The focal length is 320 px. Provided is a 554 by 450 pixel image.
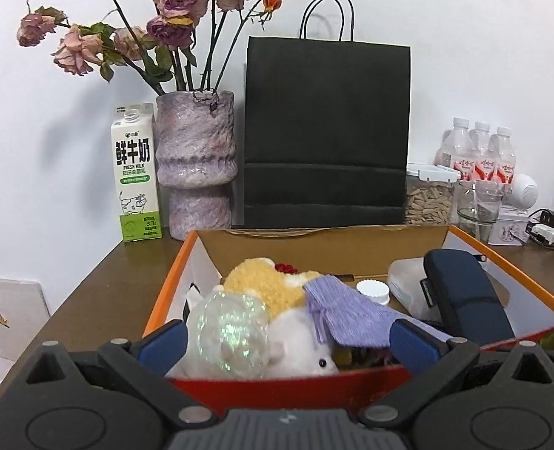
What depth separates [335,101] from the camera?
0.456 meters

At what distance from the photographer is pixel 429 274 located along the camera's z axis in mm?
270

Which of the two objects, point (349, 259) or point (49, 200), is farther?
point (49, 200)

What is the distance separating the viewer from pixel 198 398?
0.152 metres

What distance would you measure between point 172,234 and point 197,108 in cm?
21.9

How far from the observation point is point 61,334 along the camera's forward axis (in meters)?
0.274

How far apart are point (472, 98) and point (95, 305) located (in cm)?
77.0

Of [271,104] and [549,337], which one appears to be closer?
[549,337]

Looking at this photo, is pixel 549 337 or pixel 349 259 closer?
pixel 549 337

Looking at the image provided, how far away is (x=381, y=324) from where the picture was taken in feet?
0.801

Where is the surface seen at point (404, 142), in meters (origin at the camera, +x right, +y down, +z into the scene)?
(0.199, -0.133, 0.464)

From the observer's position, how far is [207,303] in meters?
0.188

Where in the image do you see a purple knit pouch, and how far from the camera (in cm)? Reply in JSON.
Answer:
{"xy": [352, 312], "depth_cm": 24.8}

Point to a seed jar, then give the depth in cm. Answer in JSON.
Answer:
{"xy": [428, 201], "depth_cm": 50.8}

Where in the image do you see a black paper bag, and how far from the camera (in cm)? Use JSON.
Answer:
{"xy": [326, 138], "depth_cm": 47.4}

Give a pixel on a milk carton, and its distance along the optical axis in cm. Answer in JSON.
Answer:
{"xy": [135, 172], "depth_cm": 49.5}

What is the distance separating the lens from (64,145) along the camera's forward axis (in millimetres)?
570

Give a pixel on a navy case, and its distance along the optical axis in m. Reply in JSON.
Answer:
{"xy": [466, 295], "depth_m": 0.236}

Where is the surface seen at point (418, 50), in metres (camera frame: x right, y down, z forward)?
(0.277, -0.356, 0.523)

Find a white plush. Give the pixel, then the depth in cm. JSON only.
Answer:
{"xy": [301, 342], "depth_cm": 21.4}

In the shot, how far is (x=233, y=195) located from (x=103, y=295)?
286 mm

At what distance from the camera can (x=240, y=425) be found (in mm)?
54

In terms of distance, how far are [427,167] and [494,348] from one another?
17.71 inches
